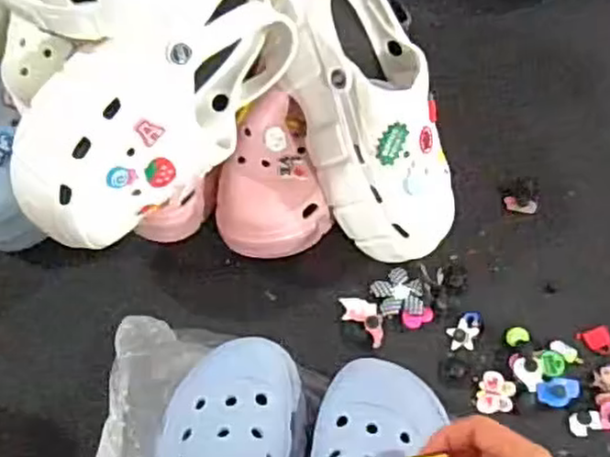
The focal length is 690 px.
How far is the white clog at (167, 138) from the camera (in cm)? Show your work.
Edges: (29, 221), (267, 2)
Real span ≈ 26.4 cm
Span in the image = √((267 − 29)² + (221 − 2)²) = 323 px
Depth = focal length × real span / span in the image = 690 × 26.4 / 323 = 56.4 cm
